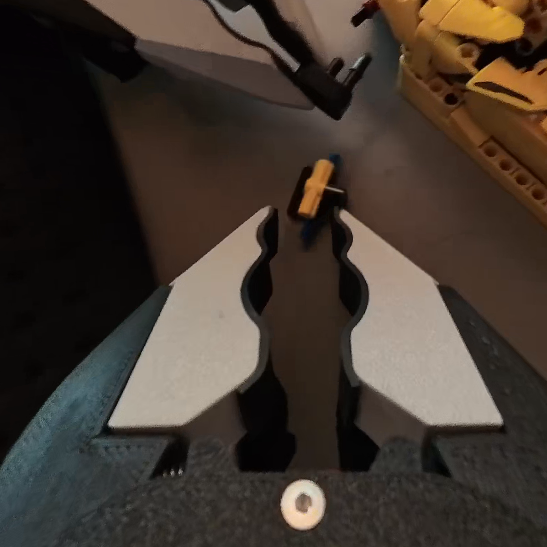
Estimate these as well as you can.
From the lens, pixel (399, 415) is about 6.5 cm away.
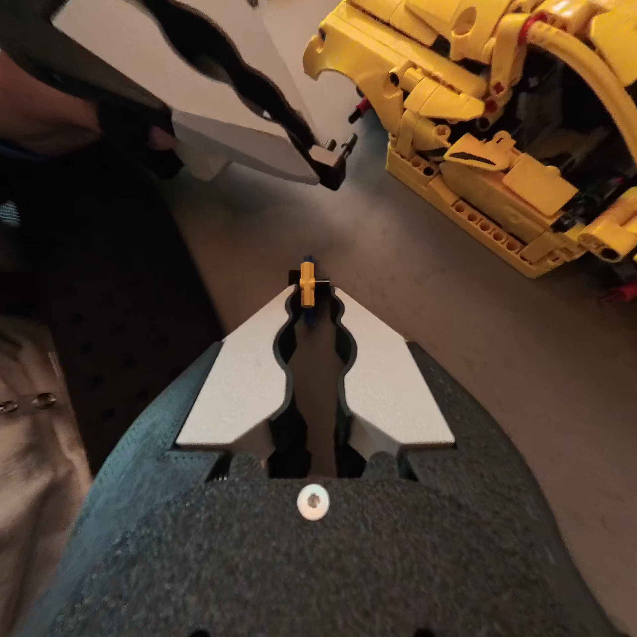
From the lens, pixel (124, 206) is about 17.6 cm away.
